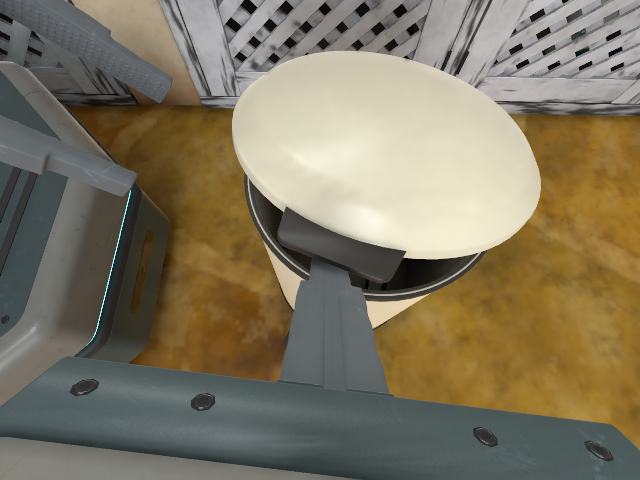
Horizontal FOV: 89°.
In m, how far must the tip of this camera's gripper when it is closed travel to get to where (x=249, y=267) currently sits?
0.448

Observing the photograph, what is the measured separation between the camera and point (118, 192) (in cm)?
21.8

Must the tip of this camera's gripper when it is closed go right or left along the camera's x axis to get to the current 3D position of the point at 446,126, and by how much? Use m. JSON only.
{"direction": "right", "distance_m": 0.082}

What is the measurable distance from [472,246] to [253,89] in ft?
0.648

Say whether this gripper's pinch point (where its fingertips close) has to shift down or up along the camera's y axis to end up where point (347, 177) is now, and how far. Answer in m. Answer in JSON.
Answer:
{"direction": "up", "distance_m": 0.058}

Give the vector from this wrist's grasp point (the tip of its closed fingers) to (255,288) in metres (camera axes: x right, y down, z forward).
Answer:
(-0.127, 0.071, 0.409)

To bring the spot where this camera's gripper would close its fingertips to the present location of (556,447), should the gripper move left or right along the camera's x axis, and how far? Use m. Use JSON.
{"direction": "right", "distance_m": 0.044}

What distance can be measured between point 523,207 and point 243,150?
0.632 ft

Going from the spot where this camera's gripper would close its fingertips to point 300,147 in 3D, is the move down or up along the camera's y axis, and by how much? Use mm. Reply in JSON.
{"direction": "up", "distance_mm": 80}

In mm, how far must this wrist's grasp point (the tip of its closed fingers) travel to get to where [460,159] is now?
113

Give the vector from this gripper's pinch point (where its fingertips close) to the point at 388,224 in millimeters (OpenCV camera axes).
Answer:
(35, -30, -19)

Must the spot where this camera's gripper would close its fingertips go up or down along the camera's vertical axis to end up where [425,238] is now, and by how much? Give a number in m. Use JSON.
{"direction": "up", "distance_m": 0.022}

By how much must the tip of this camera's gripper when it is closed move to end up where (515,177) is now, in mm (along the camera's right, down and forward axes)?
(127, -63, 12)

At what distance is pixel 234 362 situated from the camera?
1.864 feet

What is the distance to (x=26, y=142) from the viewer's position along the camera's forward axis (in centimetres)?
17.7

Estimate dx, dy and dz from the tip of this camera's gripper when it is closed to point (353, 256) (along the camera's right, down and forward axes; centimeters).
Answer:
(1.4, -1.2, -2.4)

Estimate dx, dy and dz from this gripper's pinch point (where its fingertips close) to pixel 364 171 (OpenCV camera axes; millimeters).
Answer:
(22, -63, -11)

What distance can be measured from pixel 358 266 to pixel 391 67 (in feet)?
0.604

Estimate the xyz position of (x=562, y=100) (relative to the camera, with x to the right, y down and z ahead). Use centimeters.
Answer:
(55.6, -32.0, 74.4)

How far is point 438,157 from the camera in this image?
0.207m
